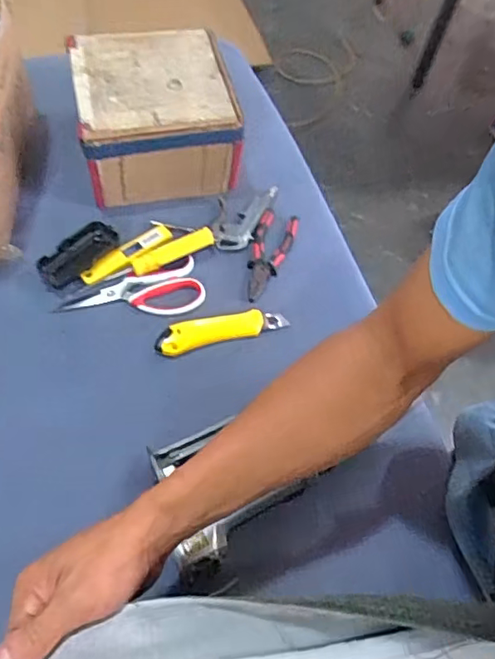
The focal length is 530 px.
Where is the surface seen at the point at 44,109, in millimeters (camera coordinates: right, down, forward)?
(-314, -340, 785)

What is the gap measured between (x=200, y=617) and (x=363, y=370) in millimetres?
199

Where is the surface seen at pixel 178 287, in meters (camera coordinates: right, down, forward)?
(-0.091, -0.055, 0.692)

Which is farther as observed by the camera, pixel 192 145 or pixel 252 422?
pixel 192 145

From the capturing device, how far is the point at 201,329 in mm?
659

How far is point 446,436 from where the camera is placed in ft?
2.12

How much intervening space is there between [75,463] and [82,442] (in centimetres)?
2.4

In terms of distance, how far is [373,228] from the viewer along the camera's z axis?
1.84 metres

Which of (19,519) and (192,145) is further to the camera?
(192,145)

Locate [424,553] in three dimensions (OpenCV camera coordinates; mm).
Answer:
(184, 233, 592)

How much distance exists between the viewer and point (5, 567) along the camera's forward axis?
57.0 centimetres

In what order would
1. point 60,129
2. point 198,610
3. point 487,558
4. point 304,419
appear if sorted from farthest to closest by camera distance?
point 60,129 → point 487,558 → point 304,419 → point 198,610

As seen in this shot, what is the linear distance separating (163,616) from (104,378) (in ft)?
1.06

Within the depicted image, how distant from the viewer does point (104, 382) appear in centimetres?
62.8

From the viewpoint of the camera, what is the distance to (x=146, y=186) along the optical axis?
734 millimetres

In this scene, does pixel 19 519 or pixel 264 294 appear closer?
pixel 19 519

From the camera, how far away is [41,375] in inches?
24.32

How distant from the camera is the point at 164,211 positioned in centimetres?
75.3

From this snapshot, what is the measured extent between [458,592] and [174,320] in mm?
423

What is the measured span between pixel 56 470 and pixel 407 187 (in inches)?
64.22

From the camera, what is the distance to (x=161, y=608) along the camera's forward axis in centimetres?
35.5

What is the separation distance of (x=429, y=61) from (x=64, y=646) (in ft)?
7.54

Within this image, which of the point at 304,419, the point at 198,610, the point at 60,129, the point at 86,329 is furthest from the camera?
the point at 60,129
